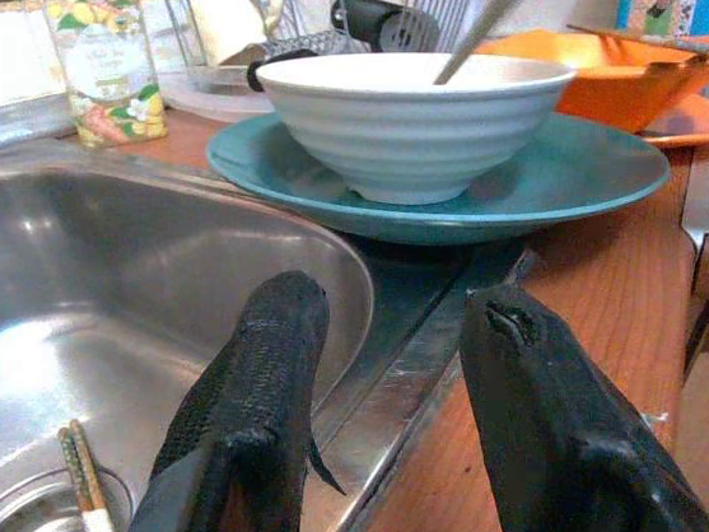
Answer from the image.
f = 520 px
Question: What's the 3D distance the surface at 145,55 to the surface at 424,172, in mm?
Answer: It's about 319mm.

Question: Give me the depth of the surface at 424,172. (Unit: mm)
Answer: Around 240mm.

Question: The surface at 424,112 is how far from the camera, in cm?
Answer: The camera is 20.9cm from the surface at 424,112.

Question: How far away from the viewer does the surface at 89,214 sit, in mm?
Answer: The surface at 89,214 sits about 400mm away.

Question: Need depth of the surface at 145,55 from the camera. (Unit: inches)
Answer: I'd estimate 17.2in.

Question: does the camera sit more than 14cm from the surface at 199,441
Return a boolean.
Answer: False

